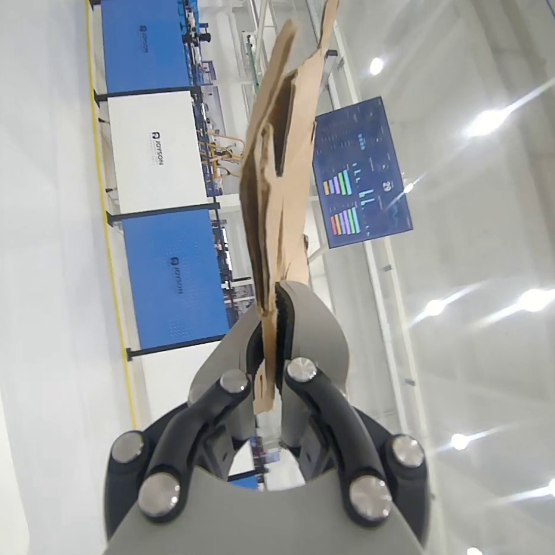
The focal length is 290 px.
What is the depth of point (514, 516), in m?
3.505
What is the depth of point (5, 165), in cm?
156.4
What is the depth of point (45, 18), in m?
2.196
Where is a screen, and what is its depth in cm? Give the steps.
Location: (362, 173)
Endpoints: (342, 107), (371, 240)
Size in pixels = √((371 - 342)² + (240 - 107)²) = 136 px
Physical size ≈ 188.6 cm
Depth = focal length · physical size / size in pixels = 290 · 188.6 / 136 = 402.2 cm
